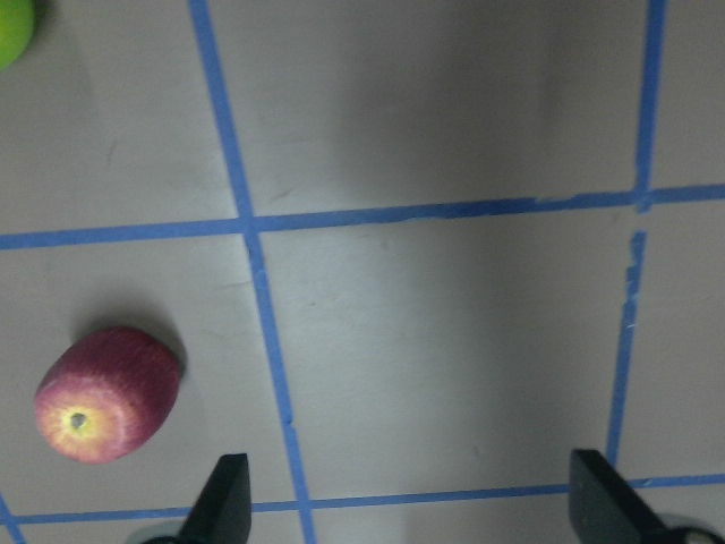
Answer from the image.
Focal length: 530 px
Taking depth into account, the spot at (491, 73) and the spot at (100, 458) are 31.8 cm apart.
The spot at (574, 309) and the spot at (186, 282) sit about 25.4 cm from each other.
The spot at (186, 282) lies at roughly 33.6 cm from the camera.
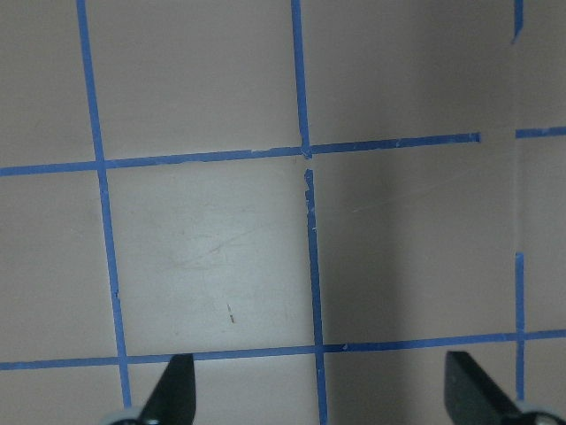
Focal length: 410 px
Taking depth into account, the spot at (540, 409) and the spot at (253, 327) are 36.3 cm apart.
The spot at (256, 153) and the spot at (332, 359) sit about 26.2 cm from each other.
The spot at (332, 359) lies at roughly 49.5 cm from the camera.
